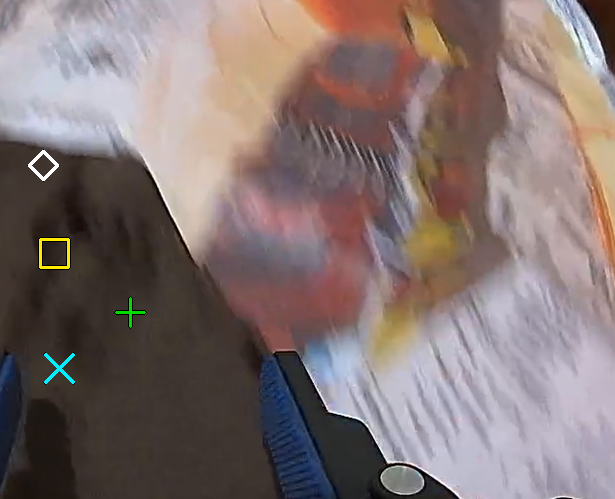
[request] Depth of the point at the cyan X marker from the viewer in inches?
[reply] 5.5 inches
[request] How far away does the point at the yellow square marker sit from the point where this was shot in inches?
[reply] 6.2 inches
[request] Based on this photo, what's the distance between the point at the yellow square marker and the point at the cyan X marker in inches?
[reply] 1.4 inches
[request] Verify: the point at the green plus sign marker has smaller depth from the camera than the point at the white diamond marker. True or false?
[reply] true
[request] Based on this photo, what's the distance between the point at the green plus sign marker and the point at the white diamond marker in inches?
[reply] 2.7 inches
